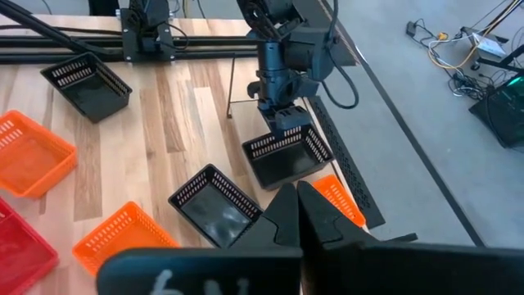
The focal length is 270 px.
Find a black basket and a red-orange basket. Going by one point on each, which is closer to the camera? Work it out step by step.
Black basket: pixel (80, 77), depth ≈ 63.4 cm
Red-orange basket: pixel (328, 185), depth ≈ 53.6 cm
Depths: 53.6 < 63.4
Answer: red-orange basket
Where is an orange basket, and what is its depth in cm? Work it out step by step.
Location: (37, 154)
Opposite edges: (38, 124), (38, 197)
Span in the image = 197 - 124 = 73 px
Actual span ≈ 14.2 cm
Depth = focal length × actual span / span in the image = 270 × 14.2 / 73 = 52.5 cm
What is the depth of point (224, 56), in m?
0.787
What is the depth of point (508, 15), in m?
2.880
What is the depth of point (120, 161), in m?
0.556
